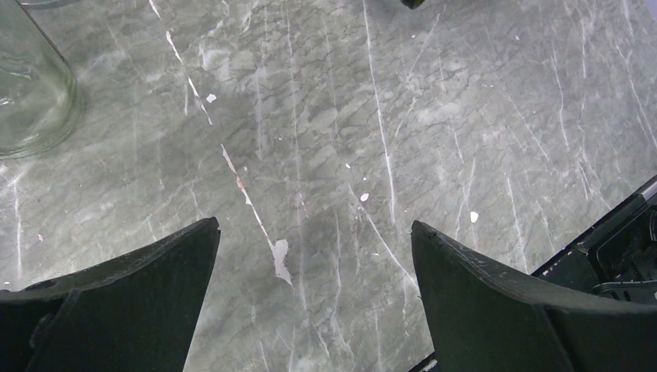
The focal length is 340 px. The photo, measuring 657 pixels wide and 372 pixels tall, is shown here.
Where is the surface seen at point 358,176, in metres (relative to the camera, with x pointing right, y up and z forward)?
(0.025, 0.010, 0.276)

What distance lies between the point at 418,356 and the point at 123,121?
280 mm

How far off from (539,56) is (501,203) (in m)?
0.188

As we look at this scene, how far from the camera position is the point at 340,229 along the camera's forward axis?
262 millimetres

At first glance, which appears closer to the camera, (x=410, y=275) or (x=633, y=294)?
(x=410, y=275)

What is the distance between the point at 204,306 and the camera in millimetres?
224

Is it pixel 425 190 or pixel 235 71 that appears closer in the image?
pixel 235 71

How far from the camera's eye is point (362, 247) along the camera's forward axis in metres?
0.265

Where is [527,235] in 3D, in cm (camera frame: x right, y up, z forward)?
(18.8, -4.5, 31.3)

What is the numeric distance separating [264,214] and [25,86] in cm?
16.1

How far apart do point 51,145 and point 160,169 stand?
0.223 feet

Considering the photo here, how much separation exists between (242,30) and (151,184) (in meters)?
0.145

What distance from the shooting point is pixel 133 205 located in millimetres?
225

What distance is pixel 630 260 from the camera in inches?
12.96

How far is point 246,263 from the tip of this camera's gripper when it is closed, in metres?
0.108

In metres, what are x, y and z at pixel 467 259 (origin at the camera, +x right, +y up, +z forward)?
(0.041, -0.021, 0.098)

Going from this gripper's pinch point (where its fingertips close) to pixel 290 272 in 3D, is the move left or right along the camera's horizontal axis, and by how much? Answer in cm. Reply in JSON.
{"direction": "left", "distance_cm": 2.1}

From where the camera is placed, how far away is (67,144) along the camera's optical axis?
0.221 m

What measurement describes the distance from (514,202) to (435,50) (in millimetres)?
166

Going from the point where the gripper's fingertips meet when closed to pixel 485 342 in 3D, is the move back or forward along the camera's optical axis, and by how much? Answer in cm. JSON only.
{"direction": "back", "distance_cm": 6.9}

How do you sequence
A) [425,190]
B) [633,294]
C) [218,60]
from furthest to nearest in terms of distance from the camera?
[633,294]
[425,190]
[218,60]

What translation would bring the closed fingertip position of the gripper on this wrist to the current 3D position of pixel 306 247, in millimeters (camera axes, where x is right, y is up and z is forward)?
(-10, -27, 103)

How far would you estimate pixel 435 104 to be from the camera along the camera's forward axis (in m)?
0.315

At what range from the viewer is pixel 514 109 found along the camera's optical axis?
13.49 inches

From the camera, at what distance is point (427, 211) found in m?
0.288

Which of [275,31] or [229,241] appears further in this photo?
[275,31]

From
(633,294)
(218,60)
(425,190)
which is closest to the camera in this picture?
(218,60)
